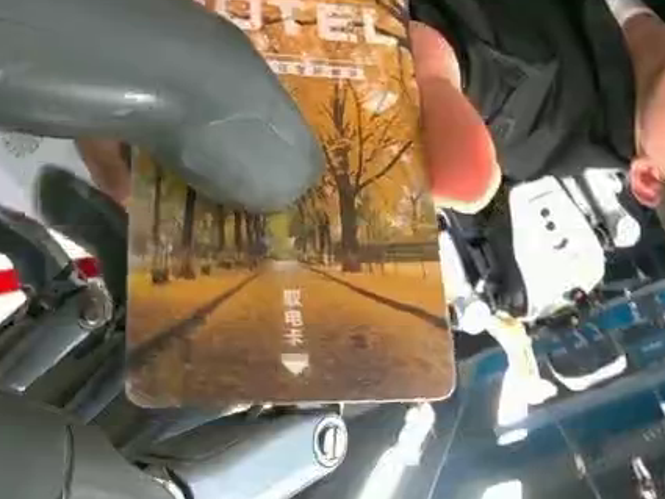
the point at [537, 374] range from camera = 6.8 feet
estimated 3D distance, the point at [559, 221] to the point at [534, 349] = 1.3 feet
spatial distance the point at [556, 279] to the point at [512, 227] = 0.6 feet
range to the point at [559, 221] = 6.3 feet
the point at [512, 227] camera range = 6.3 feet
camera range to the point at [534, 349] = 6.7 feet
estimated depth of the point at [556, 279] = 6.3 feet
